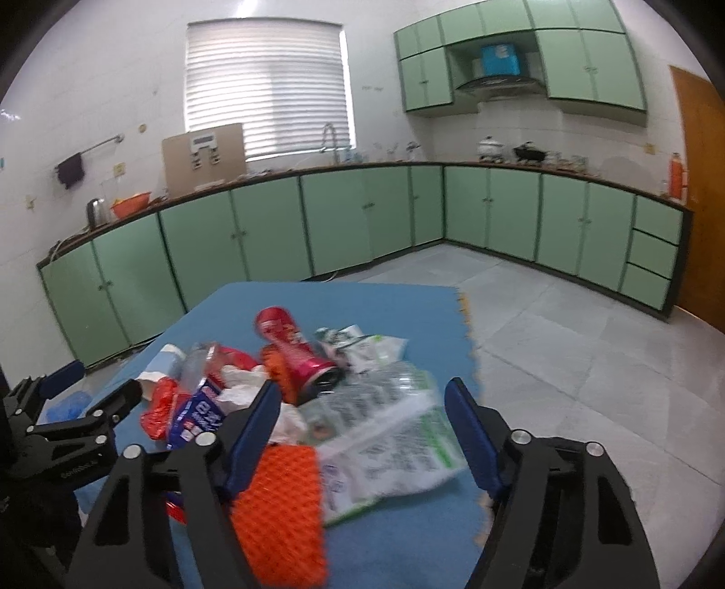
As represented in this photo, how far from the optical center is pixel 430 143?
8.720 feet

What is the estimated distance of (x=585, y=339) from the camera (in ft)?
3.439

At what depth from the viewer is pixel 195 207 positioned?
48.83 inches

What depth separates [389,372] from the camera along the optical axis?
0.768 feet

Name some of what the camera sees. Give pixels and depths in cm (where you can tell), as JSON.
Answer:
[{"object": "grey tiled floor", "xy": [566, 326], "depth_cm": 116.2}, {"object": "orange foam net", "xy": [281, 503]}, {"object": "white-green plastic bag", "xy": [389, 435], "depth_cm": 20.4}, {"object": "red can", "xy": [295, 344]}]

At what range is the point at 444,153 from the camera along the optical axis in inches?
104.06

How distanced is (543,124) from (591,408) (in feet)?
7.517

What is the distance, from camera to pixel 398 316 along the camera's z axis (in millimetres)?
433

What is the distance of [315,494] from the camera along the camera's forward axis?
0.509 feet

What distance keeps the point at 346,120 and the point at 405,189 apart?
2.864 ft

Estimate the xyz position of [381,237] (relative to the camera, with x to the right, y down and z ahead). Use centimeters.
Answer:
(13.9, -53.5, 204.8)

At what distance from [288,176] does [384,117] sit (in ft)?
4.800

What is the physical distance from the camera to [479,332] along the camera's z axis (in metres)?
1.227

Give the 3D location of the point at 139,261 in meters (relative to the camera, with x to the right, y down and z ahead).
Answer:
(-1.216, -0.256, 1.137)

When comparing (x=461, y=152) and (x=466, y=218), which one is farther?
(x=461, y=152)

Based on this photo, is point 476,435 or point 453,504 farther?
point 453,504

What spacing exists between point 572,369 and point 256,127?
2461 mm

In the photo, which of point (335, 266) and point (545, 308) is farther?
point (335, 266)
